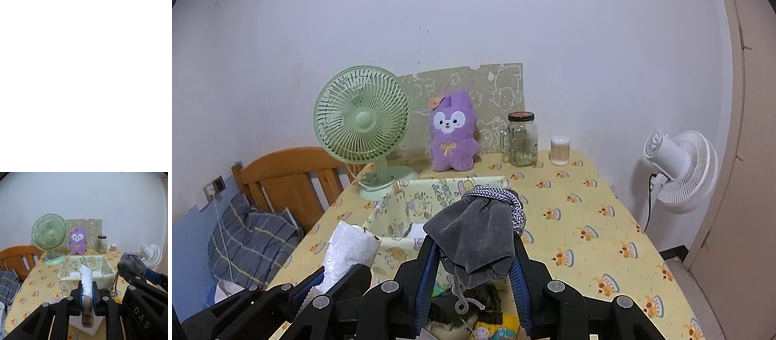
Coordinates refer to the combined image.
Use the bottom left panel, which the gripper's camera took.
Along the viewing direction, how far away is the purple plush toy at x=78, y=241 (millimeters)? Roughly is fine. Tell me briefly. About 604 mm.
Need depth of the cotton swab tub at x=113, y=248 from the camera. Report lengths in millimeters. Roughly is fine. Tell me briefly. 630 mm.
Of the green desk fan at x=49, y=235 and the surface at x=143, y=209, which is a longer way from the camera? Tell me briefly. The more distant is the surface at x=143, y=209.
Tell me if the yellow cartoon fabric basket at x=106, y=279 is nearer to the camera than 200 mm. No
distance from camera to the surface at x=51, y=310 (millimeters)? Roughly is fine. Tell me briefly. I'd estimate 58 mm.
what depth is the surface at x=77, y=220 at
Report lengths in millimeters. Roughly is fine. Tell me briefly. 630 mm.
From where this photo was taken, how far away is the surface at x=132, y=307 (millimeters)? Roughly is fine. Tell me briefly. About 43 mm.
